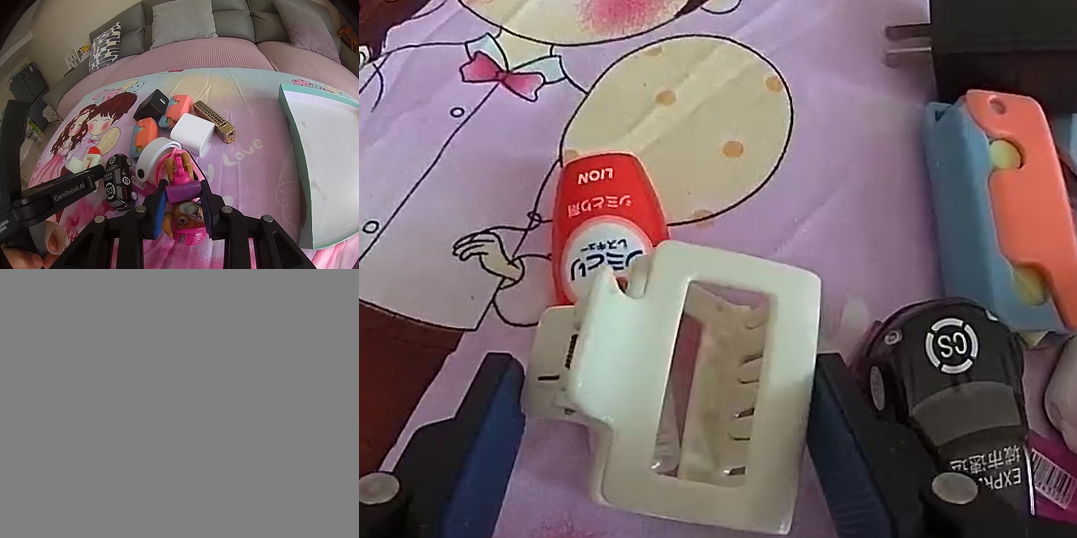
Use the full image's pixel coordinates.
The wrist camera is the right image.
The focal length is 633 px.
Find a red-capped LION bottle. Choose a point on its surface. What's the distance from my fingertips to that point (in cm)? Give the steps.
Where the fingertips would meet: pixel (656, 372), depth ≈ 13.1 cm
Red-capped LION bottle: pixel (605, 236), depth ≈ 13.9 cm
Ahead = object depth − fingertip depth = 13.9 − 13.1 = 0.8 cm
Right of the fingertips ≈ -1.1 cm
Down from the fingertips ≈ -2.8 cm
Straight-line distance = √(ahead² + right² + down²) = √(0.8² + (-1.1)² + (-2.8)²) = 3.1 cm
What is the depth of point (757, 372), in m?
0.112
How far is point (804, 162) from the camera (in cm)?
16.9
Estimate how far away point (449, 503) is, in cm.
7.5
